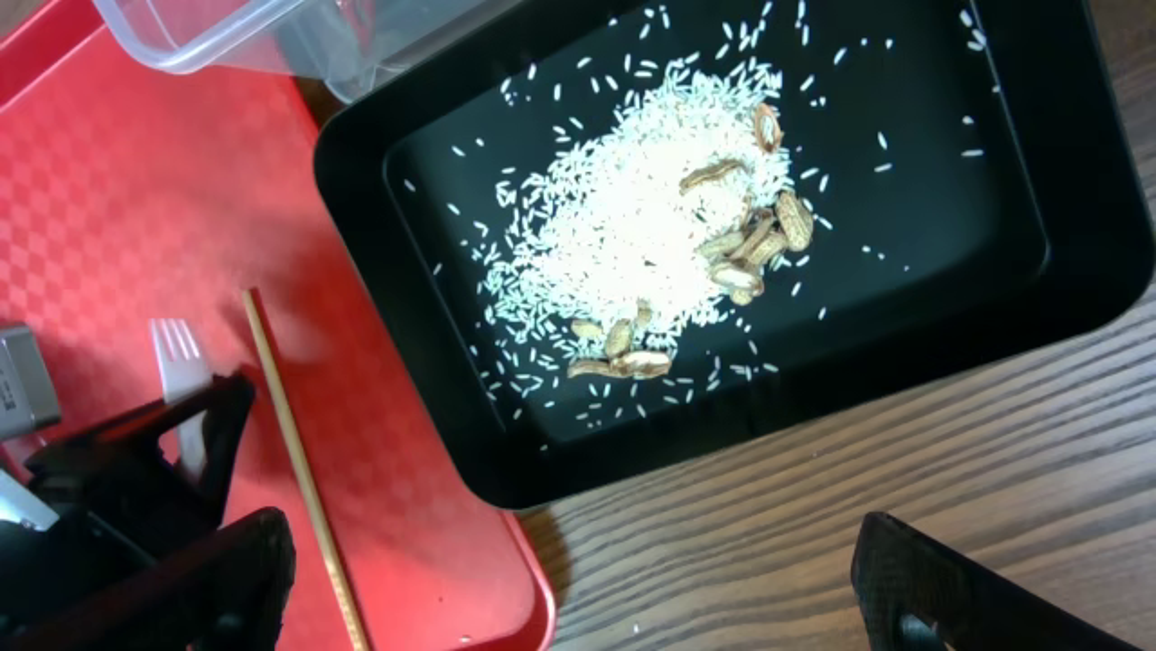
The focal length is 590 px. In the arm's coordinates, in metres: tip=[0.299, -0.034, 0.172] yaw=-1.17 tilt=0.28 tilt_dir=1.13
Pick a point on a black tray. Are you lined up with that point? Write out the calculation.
Black tray: pixel (1008, 232)
Spot straight below the gripper: (647, 316)
Offset right in the image ≈ 0.141 m
Offset up in the image ≈ 0.041 m
Image right, in the arm's axes = (cos(yaw), sin(yaw)) = (cos(-1.17), sin(-1.17)) = (0.390, -0.921)
Image up, in the arm's axes = (-sin(yaw), cos(yaw)) = (0.921, 0.390)
Move = offset right · image right + offset up · image up = 0.141 · (0.390, -0.921) + 0.041 · (0.921, 0.390) = (0.093, -0.114) m
Target = tip + move = (0.299, -0.034) + (0.093, -0.114) = (0.392, -0.148) m
Length of the move = √(0.093² + (-0.114)²) = 0.147 m
Lined up (within 0.02 m)? 0.147 ≥ 0.02, so no
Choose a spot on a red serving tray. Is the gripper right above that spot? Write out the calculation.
Red serving tray: pixel (163, 210)
Spot straight below the gripper: (647, 316)
Offset right in the image ≈ -0.260 m
Offset up in the image ≈ 0.044 m
Image right, in the arm's axes = (cos(yaw), sin(yaw)) = (cos(-1.17), sin(-1.17)) = (0.390, -0.921)
Image up, in the arm's axes = (-sin(yaw), cos(yaw)) = (0.921, 0.390)
Move = offset right · image right + offset up · image up = -0.260 · (0.390, -0.921) + 0.044 · (0.921, 0.390) = (-0.061, 0.257) m
Target = tip + move = (0.299, -0.034) + (-0.061, 0.257) = (0.238, 0.223) m
Length of the move = √((-0.061)² + 0.257²) = 0.264 m
Lined up (within 0.02 m)? 0.264 ≥ 0.02, so no
